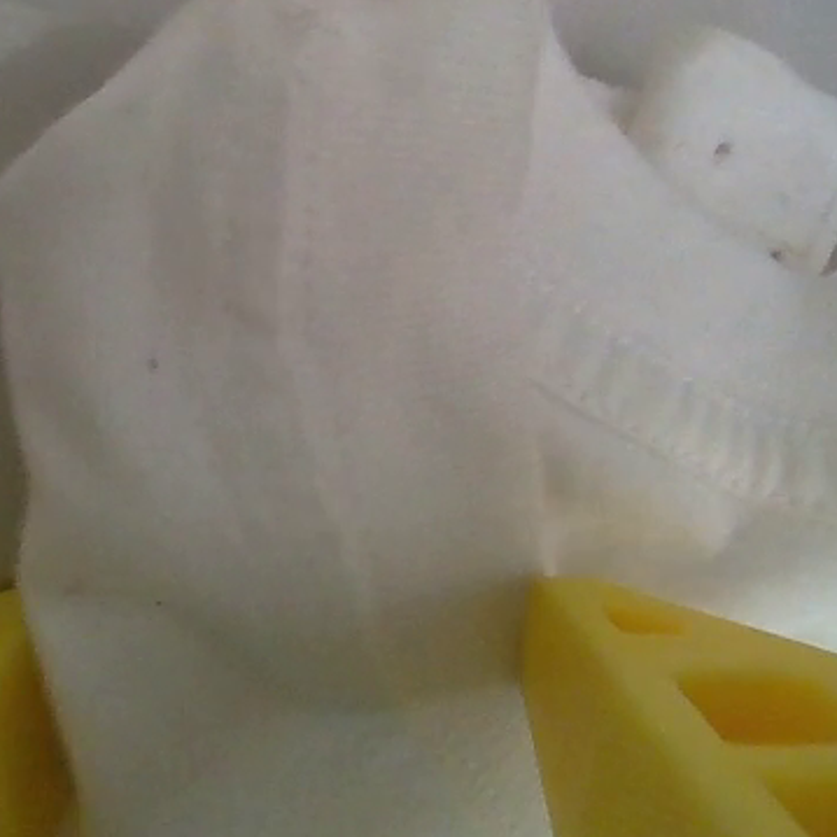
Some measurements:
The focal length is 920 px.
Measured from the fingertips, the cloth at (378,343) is 3.3 centimeters away.
